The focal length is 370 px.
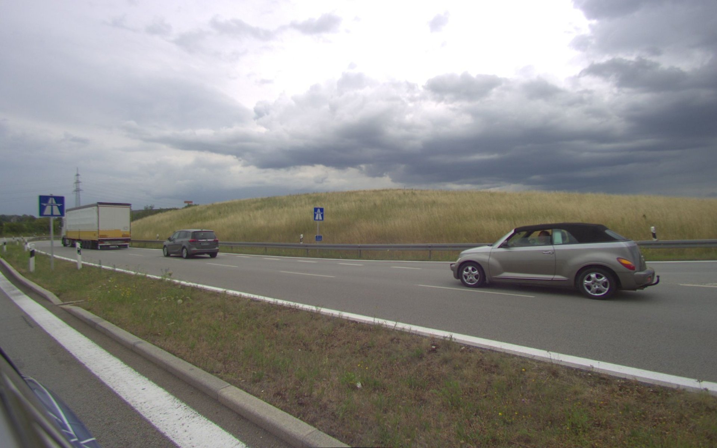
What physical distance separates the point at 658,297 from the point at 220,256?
1948 centimetres

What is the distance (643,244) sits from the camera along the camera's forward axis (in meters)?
6.82

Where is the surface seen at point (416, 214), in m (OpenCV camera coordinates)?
(5.09, -0.61, 29.89)

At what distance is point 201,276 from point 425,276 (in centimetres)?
735

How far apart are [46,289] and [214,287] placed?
3965mm

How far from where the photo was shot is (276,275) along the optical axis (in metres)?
12.7

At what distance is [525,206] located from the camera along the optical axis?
104 feet

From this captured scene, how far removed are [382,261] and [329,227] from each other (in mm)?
14635

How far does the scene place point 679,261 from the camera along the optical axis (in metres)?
6.48

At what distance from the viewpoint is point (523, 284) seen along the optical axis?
8.20 m

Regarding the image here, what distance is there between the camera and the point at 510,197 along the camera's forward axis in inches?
1489

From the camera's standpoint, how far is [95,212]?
106 ft

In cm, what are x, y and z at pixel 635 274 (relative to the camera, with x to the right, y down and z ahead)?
(520, 92, 686)

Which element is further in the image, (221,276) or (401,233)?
(401,233)

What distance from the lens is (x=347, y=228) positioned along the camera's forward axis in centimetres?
3129

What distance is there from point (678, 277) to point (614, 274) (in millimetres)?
914

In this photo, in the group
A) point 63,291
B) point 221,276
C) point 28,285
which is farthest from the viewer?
point 221,276

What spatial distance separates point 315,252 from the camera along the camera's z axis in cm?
2352

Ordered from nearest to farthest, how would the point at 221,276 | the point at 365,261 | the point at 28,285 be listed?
the point at 28,285
the point at 221,276
the point at 365,261

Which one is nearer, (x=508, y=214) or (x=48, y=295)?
(x=48, y=295)

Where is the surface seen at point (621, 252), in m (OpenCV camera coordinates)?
(5.05, 0.55, 7.00)

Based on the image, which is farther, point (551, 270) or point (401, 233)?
point (401, 233)

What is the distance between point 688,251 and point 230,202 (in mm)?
68220
